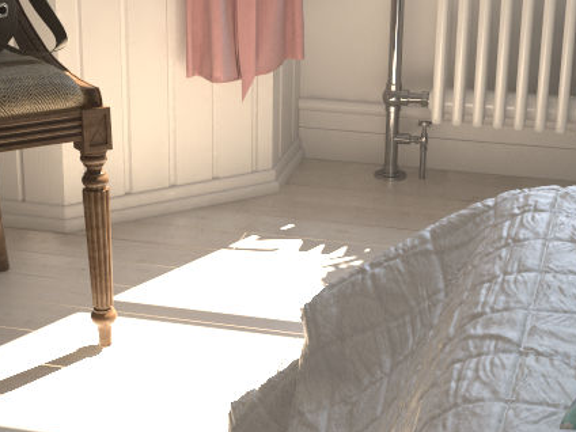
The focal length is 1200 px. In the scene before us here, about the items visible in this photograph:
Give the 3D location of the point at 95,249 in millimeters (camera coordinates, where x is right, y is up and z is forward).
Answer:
(-320, -55, 1999)

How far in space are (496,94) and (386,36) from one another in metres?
0.34

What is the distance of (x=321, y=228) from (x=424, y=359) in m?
1.46

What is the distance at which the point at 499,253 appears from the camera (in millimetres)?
1181

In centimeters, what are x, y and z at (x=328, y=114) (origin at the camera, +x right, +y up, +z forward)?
(10, 26, 302)

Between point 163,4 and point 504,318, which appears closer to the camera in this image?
point 504,318

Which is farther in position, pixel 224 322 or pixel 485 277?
pixel 224 322

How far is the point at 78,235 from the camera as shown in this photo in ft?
8.34

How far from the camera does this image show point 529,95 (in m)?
2.79

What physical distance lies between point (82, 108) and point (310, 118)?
1.17m

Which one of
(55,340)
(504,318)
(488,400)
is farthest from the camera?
(55,340)

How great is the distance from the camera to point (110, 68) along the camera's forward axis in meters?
2.51

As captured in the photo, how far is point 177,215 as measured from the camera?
2.67 meters

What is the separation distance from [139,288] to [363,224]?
57 cm

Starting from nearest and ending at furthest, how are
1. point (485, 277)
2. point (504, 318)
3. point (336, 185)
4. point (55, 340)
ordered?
1. point (504, 318)
2. point (485, 277)
3. point (55, 340)
4. point (336, 185)

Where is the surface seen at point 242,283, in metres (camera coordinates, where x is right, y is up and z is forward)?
(-0.09, -0.13, 2.32)

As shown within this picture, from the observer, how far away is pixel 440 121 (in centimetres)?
280

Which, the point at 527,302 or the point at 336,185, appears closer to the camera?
the point at 527,302

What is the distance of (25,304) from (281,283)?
487 mm

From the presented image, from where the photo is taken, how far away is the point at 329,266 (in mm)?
2404

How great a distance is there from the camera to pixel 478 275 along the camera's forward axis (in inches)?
45.6

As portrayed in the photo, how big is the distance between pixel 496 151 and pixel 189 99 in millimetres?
801

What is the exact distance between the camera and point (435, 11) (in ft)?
9.45
